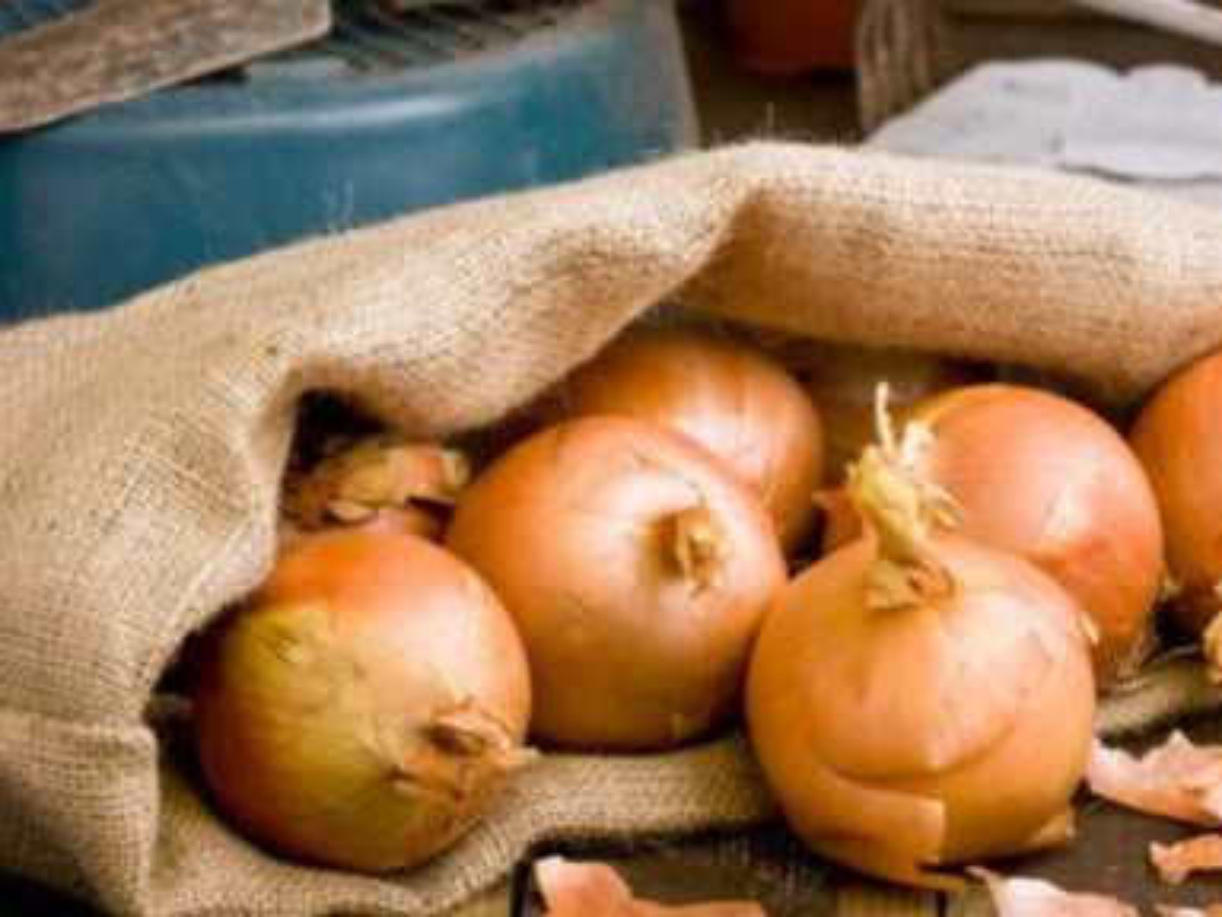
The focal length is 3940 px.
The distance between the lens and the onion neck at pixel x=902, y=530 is 86.8 centimeters.
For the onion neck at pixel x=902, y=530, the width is 1.9 centimeters.
